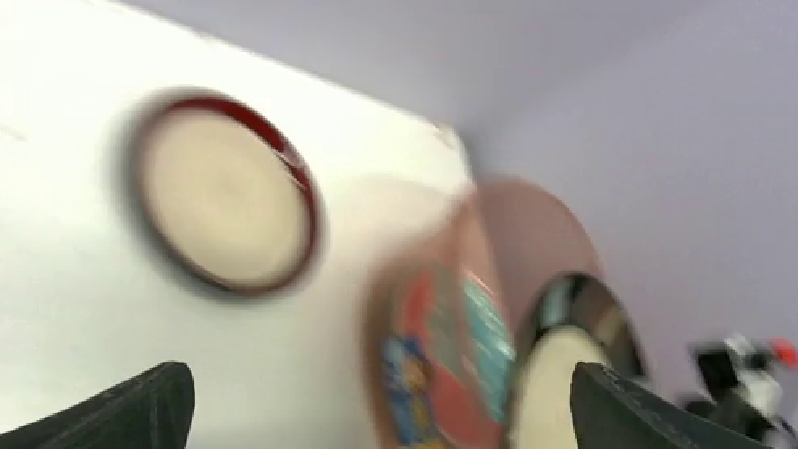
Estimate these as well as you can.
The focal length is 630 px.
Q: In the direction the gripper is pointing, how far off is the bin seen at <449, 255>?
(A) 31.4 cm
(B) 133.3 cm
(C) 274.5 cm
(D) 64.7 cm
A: A
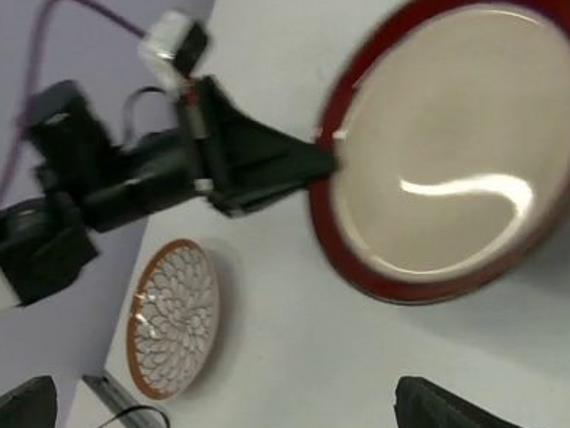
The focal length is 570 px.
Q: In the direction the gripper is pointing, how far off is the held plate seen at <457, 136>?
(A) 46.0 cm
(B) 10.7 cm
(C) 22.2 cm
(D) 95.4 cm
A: C
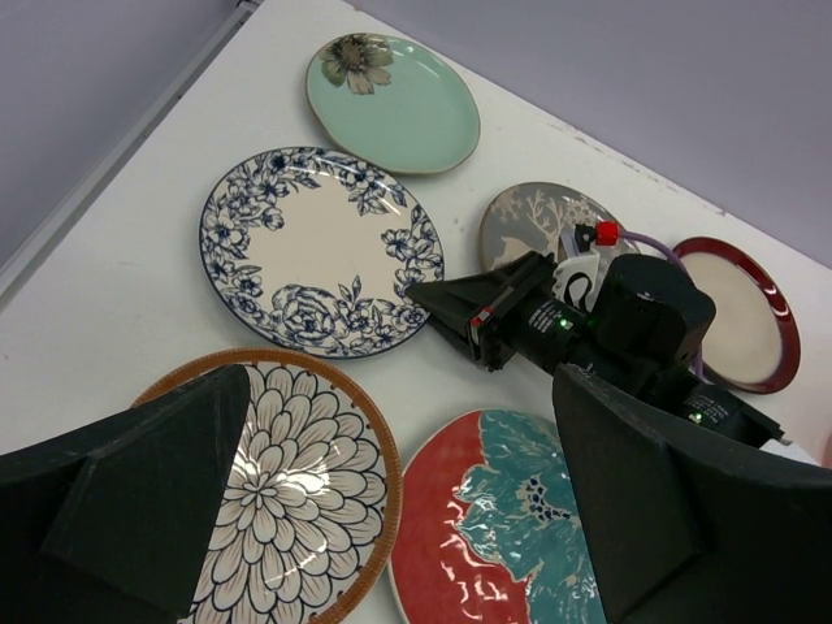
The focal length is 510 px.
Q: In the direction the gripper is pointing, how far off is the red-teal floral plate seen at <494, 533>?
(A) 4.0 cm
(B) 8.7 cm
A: A
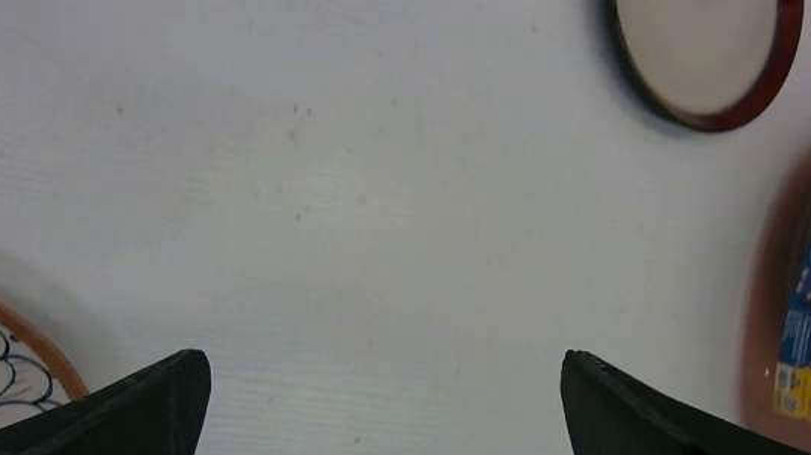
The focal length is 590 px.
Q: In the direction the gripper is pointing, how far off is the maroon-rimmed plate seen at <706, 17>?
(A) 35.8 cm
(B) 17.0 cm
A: A
